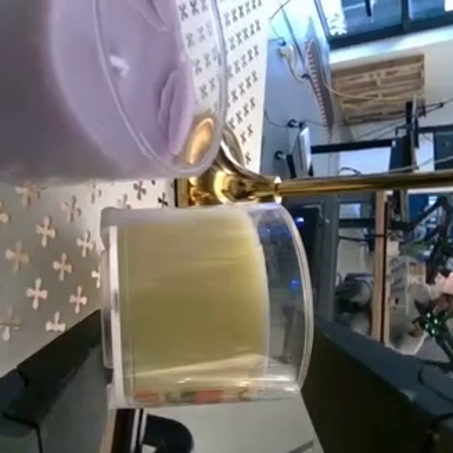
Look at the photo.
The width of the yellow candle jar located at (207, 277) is 0.044 meters.
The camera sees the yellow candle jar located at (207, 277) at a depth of 0.096 meters.
